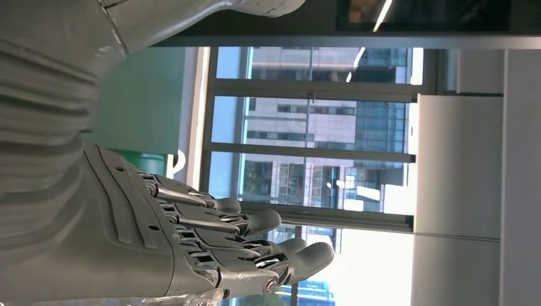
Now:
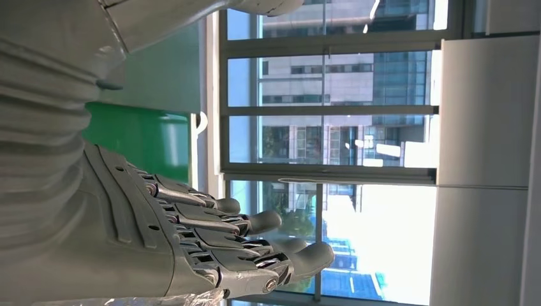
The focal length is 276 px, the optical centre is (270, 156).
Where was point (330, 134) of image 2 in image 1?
[313, 172]
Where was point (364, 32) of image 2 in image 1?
[347, 81]
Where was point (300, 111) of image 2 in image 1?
[284, 150]
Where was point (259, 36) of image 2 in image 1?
[248, 77]
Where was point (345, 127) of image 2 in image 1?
[327, 166]
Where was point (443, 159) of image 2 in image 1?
[420, 207]
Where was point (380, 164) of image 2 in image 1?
[360, 206]
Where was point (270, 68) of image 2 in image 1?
[257, 105]
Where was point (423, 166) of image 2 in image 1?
[401, 213]
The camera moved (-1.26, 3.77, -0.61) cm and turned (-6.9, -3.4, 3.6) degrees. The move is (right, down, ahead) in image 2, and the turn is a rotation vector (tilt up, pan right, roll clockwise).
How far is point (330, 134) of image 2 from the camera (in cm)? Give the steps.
In image 1: (313, 172)
Lens distortion: small
Corrected for the turn = (313, 172) rotated by (6.9, 3.4, -3.6) degrees = (330, 135)
Parallax in y = 135 − 134 = 1 px, too small to triangulate
Depth by eye ≈ 231.7 cm
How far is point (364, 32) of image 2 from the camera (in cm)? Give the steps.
In image 1: (347, 81)
Lens distortion: small
Corrected for the turn = (347, 81) rotated by (6.9, 3.4, -3.6) degrees = (362, 37)
Parallax in y = 37 − 32 = 5 px, too small to triangulate
Depth by eye ≈ 219.3 cm
